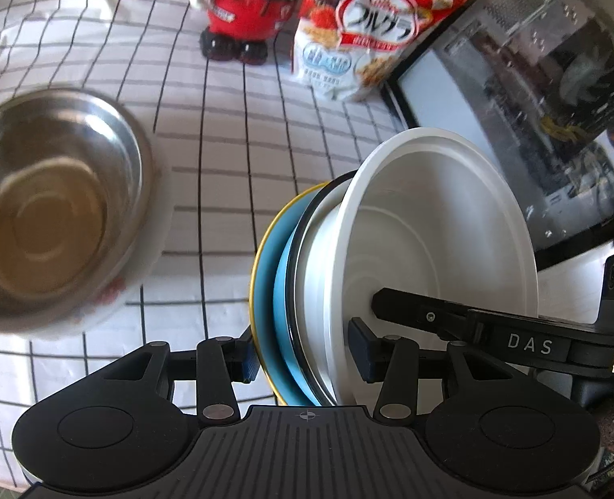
- 19 centimetres: is the checked tablecloth near 225,155 farther than that from the camera? (yes/no)
- Yes.
- Does the photo show a steel bowl? (yes/no)
- Yes.
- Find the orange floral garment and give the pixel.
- I can't answer that: there isn't an orange floral garment in the photo.
- Guess how far pixel 408,123 is from the lens. Tell me briefly.
- The distance from the camera to pixel 408,123 is 39.8 centimetres.
- At which pixel can you see a flower-patterned white bowl, and how far away, in cm?
- 137,280, 16.6 centimetres
- Next, the distance between pixel 247,158 and pixel 332,170. Use a full sentence.
- A straight line from pixel 247,158 to pixel 332,170 would be 9.7 centimetres long.
